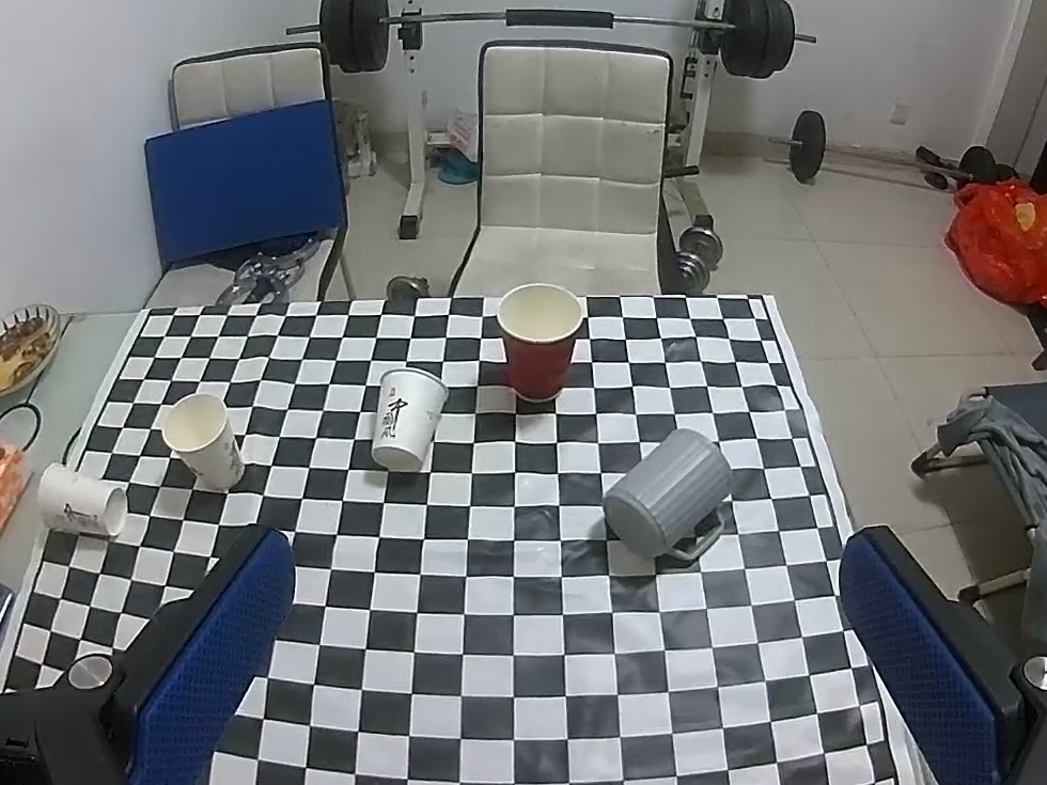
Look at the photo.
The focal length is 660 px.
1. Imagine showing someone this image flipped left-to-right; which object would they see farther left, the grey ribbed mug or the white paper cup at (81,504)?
The grey ribbed mug.
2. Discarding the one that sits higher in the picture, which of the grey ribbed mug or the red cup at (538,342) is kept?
The grey ribbed mug.
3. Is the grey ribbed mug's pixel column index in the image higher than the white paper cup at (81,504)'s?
Yes.
